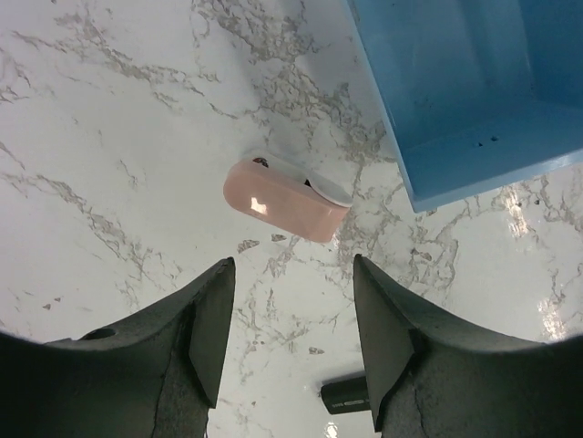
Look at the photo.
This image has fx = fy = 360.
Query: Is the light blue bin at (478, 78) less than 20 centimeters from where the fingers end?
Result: Yes
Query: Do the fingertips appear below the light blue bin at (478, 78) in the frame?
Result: Yes
